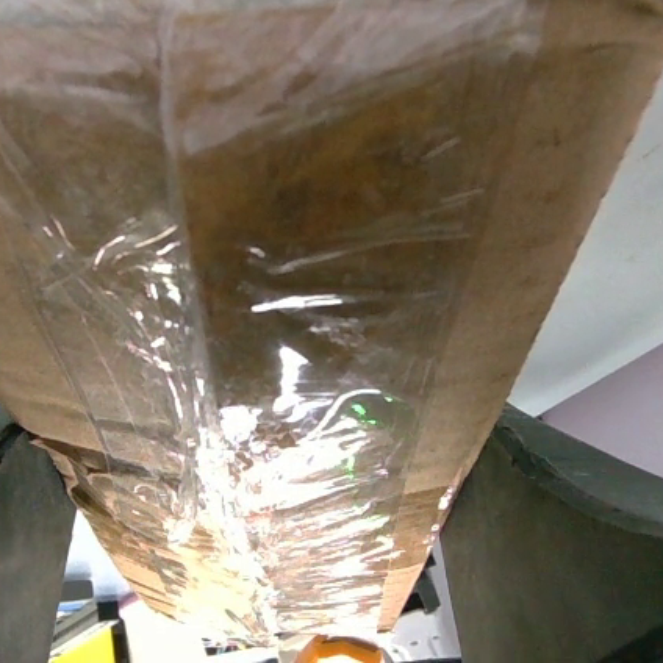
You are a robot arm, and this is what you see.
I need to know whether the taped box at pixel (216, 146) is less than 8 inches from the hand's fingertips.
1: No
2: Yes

2

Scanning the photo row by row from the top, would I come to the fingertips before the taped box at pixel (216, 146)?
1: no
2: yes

1

